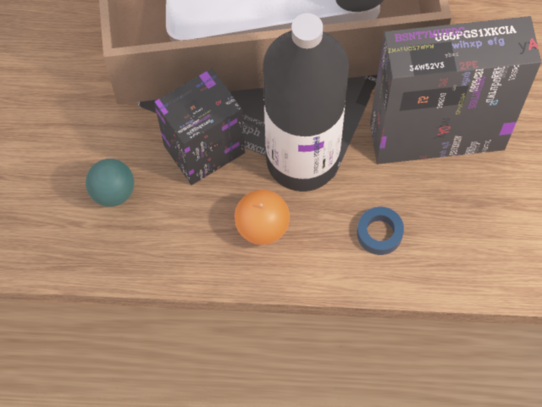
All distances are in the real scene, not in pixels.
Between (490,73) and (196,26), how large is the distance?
401 millimetres

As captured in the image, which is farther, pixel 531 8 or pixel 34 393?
pixel 34 393

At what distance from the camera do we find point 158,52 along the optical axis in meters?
1.363

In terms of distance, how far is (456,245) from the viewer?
1398 millimetres

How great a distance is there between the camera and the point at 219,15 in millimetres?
1475

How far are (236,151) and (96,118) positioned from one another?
0.182 metres

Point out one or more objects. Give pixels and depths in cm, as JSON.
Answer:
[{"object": "bottle", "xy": [304, 104], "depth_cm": 120.9}]

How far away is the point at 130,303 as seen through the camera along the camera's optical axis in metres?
1.391

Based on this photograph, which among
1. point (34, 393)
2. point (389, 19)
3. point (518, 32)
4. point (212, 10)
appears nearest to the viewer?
point (518, 32)

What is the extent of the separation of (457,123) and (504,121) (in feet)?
0.183

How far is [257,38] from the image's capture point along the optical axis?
136.5 cm

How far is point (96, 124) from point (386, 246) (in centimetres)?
38.4

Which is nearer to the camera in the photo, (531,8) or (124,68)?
(124,68)

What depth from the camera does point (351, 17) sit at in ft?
4.623

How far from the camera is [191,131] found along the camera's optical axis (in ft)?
4.340

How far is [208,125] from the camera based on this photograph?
4.346 ft

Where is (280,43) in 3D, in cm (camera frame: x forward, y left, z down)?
(119.8, -1.0, -16.0)

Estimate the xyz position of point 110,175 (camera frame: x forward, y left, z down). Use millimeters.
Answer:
(1373, 184, -32)
